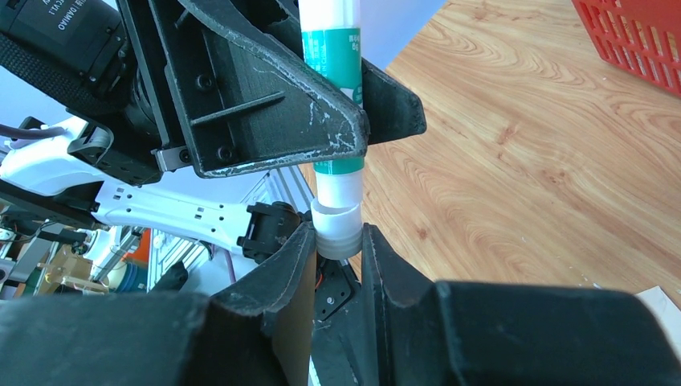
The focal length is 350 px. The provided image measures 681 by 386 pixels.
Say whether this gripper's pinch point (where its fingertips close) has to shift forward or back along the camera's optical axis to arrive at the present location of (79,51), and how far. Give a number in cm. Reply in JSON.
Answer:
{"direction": "forward", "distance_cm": 3.0}

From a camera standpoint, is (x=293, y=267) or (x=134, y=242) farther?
(x=134, y=242)

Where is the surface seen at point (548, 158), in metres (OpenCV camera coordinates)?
(0.248, -0.038, 0.399)

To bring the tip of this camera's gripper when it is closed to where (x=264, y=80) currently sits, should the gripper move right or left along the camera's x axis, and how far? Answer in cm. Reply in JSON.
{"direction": "left", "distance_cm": 2.0}

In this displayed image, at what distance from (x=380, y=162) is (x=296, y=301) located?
0.517 meters

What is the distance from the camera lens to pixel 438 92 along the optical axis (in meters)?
0.563

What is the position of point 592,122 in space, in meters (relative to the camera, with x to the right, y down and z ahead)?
(0.288, -0.077, 0.384)

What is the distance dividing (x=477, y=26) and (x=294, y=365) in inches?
24.98

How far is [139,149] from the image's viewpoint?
0.809 ft

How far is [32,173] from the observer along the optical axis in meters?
0.348

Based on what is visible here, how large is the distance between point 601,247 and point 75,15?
444 mm

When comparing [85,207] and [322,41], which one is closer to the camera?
[322,41]

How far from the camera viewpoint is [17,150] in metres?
0.356

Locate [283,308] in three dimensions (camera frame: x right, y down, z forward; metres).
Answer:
(-0.010, 0.021, 0.061)

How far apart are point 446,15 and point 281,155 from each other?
63.7cm

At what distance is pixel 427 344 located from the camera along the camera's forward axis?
42 mm

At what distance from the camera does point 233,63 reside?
133 millimetres

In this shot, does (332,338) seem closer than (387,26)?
Yes

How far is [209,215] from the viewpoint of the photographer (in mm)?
458

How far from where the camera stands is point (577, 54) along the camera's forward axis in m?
0.432

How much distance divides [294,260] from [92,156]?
24.6cm

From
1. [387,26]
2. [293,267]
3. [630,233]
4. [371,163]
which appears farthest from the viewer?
[387,26]

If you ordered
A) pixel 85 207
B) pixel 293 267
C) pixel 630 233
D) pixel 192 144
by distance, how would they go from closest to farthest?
pixel 293 267
pixel 192 144
pixel 630 233
pixel 85 207

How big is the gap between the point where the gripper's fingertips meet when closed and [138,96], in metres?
0.140

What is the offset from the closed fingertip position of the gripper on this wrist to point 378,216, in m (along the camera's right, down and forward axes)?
(0.070, 0.021, 0.383)

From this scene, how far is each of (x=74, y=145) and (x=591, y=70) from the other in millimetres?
549

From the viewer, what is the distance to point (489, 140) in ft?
1.518
